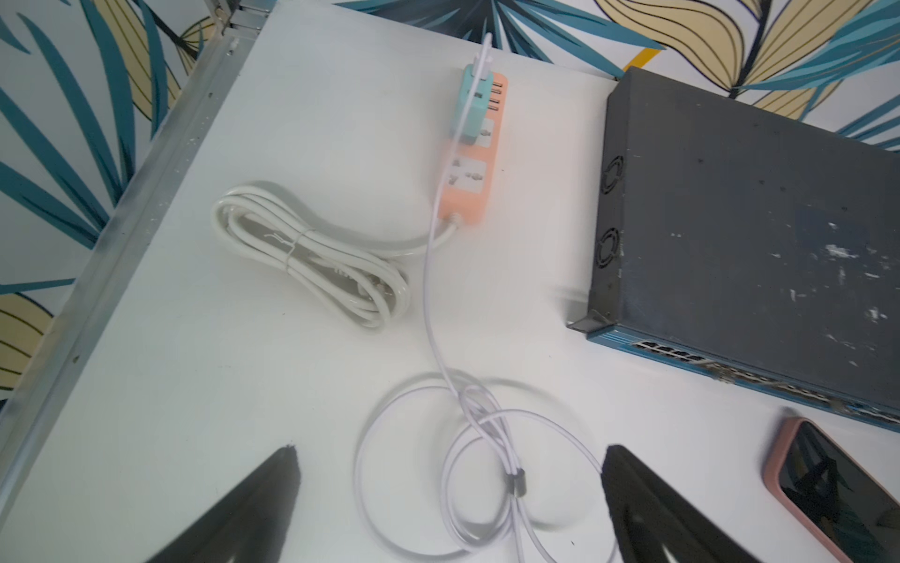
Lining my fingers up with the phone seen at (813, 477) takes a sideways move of 30.5 centimetres right.
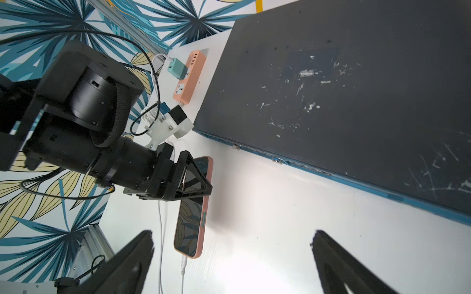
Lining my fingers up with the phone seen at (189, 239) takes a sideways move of 6.9 centimetres left.
